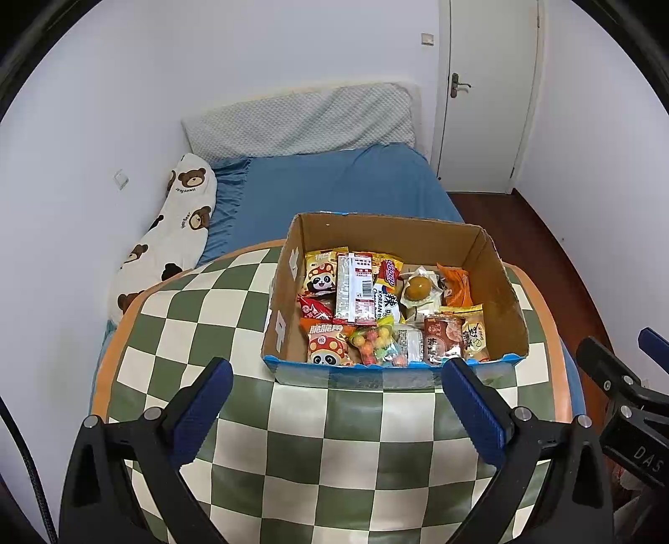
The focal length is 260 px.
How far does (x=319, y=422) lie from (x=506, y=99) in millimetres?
2256

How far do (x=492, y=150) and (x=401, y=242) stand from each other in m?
1.971

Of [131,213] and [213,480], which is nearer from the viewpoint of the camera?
[213,480]

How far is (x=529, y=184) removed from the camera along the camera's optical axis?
67.03 inches

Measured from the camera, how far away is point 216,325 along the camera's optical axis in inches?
15.19

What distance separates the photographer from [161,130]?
106.8cm

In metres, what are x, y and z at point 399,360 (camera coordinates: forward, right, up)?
(0.345, 0.081, -0.088)

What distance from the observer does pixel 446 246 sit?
430 millimetres

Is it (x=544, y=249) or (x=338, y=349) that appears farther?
(x=544, y=249)

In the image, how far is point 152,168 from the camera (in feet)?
3.525

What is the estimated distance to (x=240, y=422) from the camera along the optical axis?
314mm

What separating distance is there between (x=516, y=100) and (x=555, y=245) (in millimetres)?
1201

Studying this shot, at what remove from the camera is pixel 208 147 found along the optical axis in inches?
56.48

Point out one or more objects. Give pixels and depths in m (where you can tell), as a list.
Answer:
- cardboard box (500, 273): 0.342 m
- blue bed (334, 188)
- table (208, 317): 0.394 m

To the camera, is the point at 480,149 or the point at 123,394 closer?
the point at 123,394

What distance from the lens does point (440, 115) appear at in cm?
142.7

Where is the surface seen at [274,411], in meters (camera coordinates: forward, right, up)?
(0.323, -0.089, -0.156)

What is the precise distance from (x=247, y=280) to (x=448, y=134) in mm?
1858
